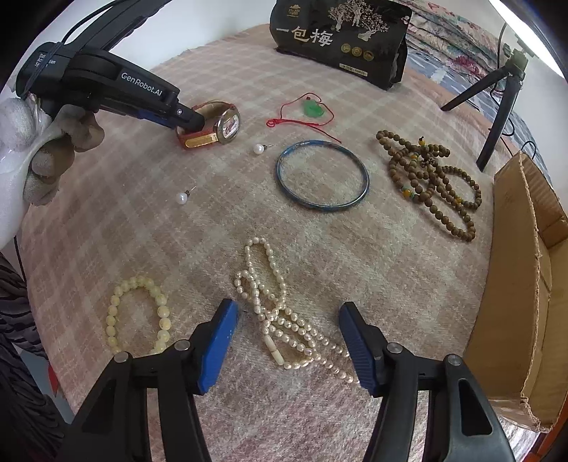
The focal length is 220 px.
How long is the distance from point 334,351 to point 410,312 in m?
0.054

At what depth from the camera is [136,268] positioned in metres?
0.127

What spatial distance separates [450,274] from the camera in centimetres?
12.5

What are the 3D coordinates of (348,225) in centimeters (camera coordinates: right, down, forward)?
(4.1, -1.4, 13.8)

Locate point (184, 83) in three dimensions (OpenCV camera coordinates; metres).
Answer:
(-0.146, -0.236, 0.225)

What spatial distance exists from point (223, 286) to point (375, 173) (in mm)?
140

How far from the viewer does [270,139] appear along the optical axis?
171 mm

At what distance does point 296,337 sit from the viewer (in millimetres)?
113

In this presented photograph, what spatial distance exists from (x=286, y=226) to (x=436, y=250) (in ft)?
0.362

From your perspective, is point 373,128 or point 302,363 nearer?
point 302,363

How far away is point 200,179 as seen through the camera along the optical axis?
154mm

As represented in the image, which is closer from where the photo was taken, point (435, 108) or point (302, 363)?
point (302, 363)

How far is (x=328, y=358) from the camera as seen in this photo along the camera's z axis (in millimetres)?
107

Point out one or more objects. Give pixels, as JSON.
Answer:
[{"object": "black tripod", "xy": [506, 104]}, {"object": "black snack bag", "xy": [341, 39]}, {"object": "blue bangle", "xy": [323, 176]}, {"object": "open cardboard box", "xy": [522, 284]}, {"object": "white pearl necklace", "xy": [280, 313]}, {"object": "cream bead bracelet", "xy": [138, 316]}]

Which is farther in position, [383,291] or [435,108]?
[435,108]

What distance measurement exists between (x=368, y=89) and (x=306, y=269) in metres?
0.264

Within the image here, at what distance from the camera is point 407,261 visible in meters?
0.129

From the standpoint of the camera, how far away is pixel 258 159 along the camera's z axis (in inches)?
6.33
